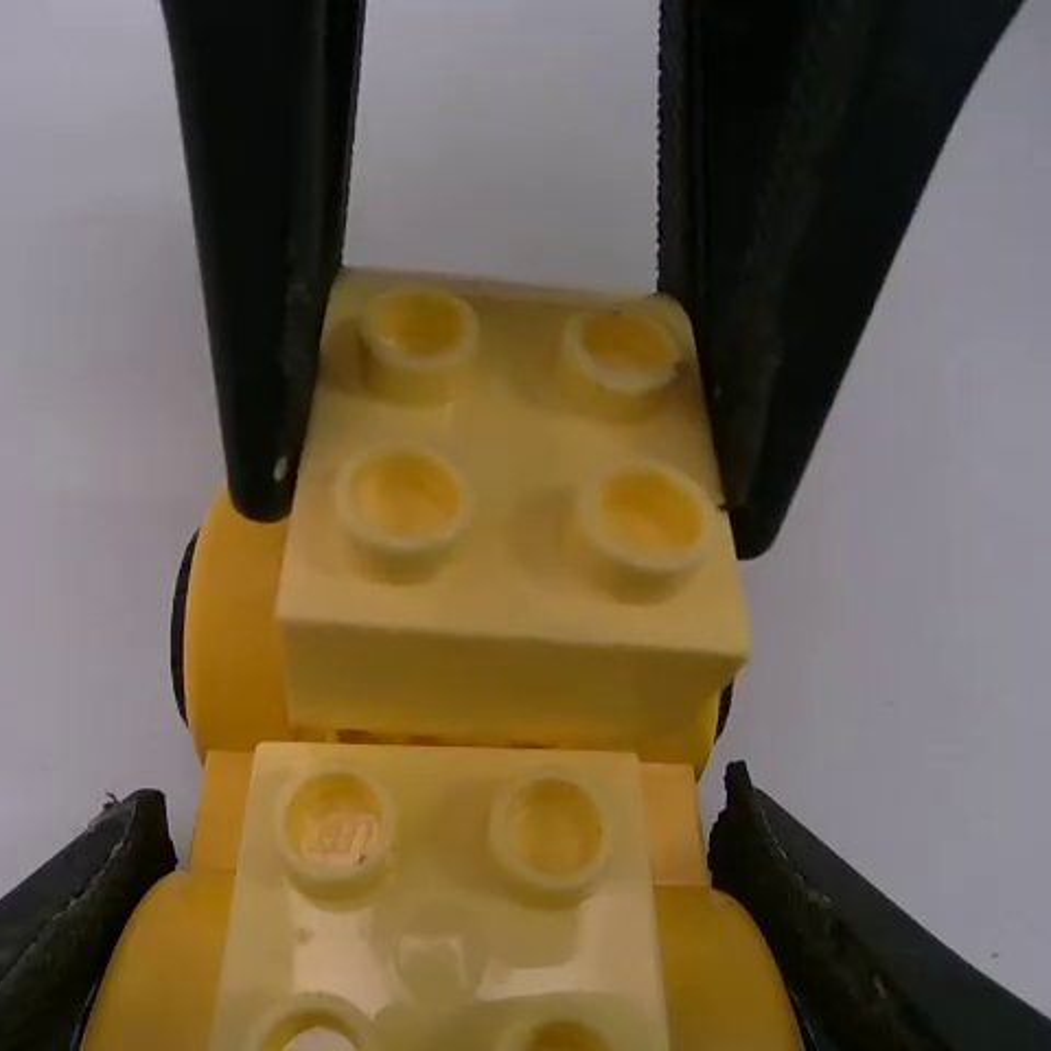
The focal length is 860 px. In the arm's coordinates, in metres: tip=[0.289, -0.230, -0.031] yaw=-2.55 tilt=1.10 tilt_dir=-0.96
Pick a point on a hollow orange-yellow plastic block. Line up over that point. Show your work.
Hollow orange-yellow plastic block: pixel (506, 570)
Where the gripper would land: (426, 844)
Error right in the image ≈ 0.008 m
Error up in the image ≈ 0.005 m
Image right, in the arm's axes = (cos(yaw), sin(yaw)) = (cos(-2.55), sin(-2.55)) = (-0.830, -0.558)
Image up, in the arm's axes = (-sin(yaw), cos(yaw)) = (0.558, -0.830)
Move = error right × image right + error up × image up = 0.008 × (-0.830, -0.558) + 0.005 × (0.558, -0.830) = (-0.004, -0.009) m
Goal = tip + move = (0.289, -0.230) + (-0.004, -0.009) = (0.285, -0.239) m
Length of the move = √((-0.004)² + (-0.009)²) = 0.010 m
Lined up before moving (within 0.02 m)? 0.010 < 0.02, so yes
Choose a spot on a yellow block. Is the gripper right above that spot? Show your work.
Yellow block: pixel (439, 898)
Where the gripper would land: (426, 844)
Error right in the image ≈ 0.002 m
Error up in the image ≈ -0.013 m
Image right, in the arm's axes = (cos(yaw), sin(yaw)) = (cos(-2.55), sin(-2.55)) = (-0.830, -0.558)
Image up, in the arm's axes = (-sin(yaw), cos(yaw)) = (0.558, -0.830)
Move = error right × image right + error up × image up = 0.002 × (-0.830, -0.558) + (-0.013) × (0.558, -0.830) = (-0.009, 0.010) m
Goal = tip + move = (0.289, -0.230) + (-0.009, 0.010) = (0.280, -0.220) m
Length of the move = √((-0.009)² + 0.010²) = 0.013 m
Lined up (within 0.02 m)? 0.013 < 0.02, so yes
